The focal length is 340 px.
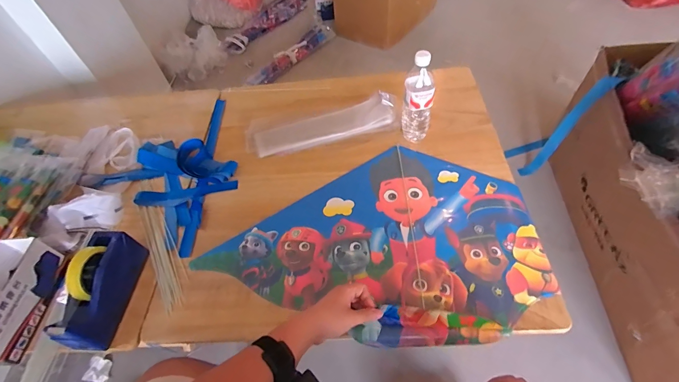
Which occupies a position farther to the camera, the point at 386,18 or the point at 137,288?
the point at 386,18

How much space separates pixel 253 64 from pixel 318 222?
5.690 feet

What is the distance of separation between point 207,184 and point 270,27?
1.662 meters

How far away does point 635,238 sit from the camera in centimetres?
91.4

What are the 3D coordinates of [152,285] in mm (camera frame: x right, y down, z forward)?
(-387, 195, 696)

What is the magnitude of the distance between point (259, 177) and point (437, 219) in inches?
17.04

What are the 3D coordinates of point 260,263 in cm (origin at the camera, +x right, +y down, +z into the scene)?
(-16.1, 14.9, 68.8)

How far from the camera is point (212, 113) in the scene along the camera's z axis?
997 mm

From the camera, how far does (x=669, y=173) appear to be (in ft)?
2.291

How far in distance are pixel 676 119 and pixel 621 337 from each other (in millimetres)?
611

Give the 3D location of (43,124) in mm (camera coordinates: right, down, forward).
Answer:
(-992, -224, 1131)

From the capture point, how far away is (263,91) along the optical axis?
1.055m

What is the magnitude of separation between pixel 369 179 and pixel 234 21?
1.924 metres

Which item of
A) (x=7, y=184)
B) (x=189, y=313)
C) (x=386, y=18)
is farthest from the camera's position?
(x=386, y=18)

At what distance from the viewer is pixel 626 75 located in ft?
3.140

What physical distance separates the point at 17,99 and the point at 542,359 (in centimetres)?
192.4

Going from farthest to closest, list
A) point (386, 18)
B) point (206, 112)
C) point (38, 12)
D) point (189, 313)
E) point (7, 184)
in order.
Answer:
point (386, 18) → point (38, 12) → point (206, 112) → point (7, 184) → point (189, 313)

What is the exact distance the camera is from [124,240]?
26.15 inches

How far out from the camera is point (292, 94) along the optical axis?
103.1 centimetres

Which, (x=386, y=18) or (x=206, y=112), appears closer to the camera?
(x=206, y=112)

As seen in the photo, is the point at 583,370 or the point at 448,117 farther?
the point at 583,370

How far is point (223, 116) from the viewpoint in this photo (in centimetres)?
98.0

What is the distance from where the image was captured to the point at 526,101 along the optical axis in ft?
4.792
